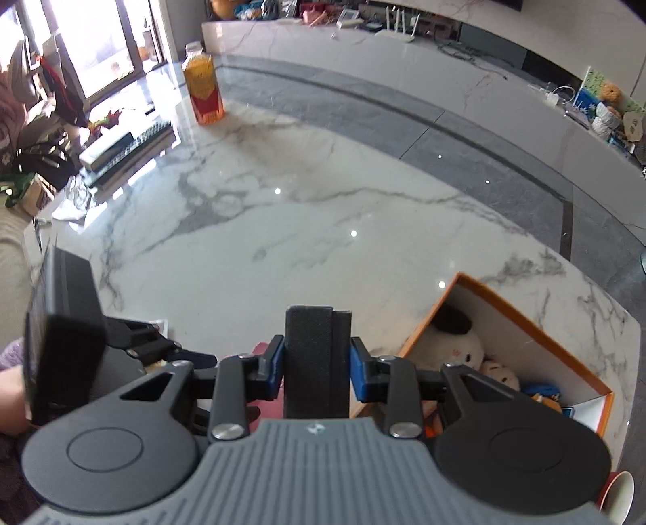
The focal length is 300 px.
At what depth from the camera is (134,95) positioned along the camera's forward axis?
5.454 ft

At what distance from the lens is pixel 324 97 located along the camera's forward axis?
136.9cm

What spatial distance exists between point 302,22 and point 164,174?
5.668 ft

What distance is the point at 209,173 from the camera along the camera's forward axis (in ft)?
1.541

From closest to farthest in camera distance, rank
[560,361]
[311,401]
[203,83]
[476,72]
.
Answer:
[311,401], [560,361], [203,83], [476,72]

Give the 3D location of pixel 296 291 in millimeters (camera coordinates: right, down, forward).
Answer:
(-27, 22, 353)

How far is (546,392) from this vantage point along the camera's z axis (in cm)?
21.7

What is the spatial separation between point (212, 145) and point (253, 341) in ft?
1.285

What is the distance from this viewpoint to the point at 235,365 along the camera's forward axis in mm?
86

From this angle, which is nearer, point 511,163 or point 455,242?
point 455,242

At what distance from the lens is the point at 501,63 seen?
1149 millimetres

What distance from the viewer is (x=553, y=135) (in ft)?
3.391

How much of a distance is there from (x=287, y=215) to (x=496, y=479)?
0.401m

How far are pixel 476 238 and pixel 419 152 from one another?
0.881 meters

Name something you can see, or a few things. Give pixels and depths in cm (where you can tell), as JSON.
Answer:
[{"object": "orange box", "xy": [525, 319], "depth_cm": 21.0}, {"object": "dark grey box", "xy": [315, 360], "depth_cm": 11.7}, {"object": "white cup", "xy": [622, 497]}]

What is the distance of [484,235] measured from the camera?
15.57 inches

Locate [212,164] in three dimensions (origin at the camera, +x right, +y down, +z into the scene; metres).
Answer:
(-0.186, -0.189, 0.482)

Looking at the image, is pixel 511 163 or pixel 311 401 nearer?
pixel 311 401
